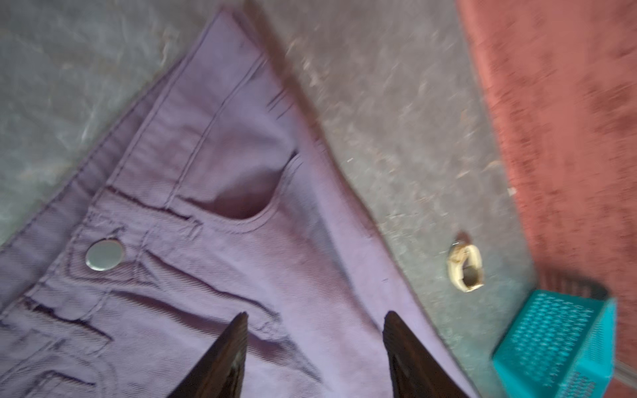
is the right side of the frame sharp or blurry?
blurry

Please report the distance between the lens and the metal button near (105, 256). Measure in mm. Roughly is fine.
152

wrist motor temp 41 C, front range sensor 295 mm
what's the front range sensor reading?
295 mm

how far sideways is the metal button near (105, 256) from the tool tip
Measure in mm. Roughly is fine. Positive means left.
142

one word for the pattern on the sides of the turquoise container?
grid

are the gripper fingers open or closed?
open

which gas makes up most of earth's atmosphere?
nitrogen

